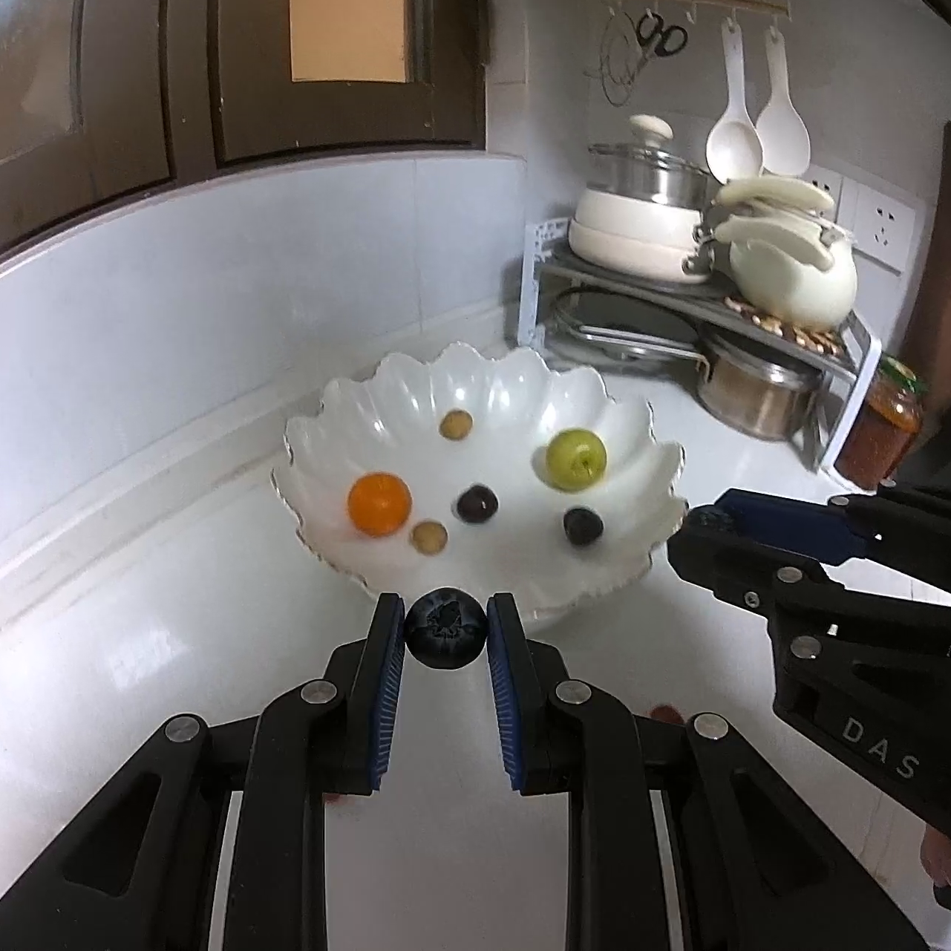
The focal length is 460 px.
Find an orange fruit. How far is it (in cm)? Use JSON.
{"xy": [379, 502], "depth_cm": 30.3}
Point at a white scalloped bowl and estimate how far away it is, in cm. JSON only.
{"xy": [643, 432], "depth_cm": 33.1}
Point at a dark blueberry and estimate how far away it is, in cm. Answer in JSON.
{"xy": [446, 629], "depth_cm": 11.3}
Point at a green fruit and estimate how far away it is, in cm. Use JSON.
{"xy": [576, 459], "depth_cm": 32.6}
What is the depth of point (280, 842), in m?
0.04
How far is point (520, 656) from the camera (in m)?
0.09
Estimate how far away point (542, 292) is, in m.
0.51
